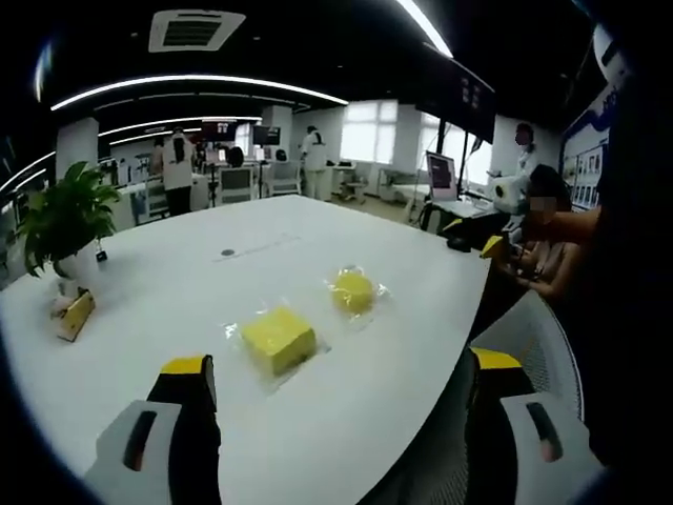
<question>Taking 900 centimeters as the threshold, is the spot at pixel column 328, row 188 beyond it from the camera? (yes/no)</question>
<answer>No.</answer>
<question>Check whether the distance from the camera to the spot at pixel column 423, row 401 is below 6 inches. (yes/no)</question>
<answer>No.</answer>
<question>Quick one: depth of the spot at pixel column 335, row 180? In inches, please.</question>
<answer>Around 190.8 inches.</answer>
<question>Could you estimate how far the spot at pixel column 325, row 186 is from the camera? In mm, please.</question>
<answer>Around 4128 millimeters.</answer>
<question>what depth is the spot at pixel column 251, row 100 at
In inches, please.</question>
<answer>Around 195.5 inches.</answer>
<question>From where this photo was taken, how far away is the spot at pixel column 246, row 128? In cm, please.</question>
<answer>Around 569.0 centimeters.</answer>
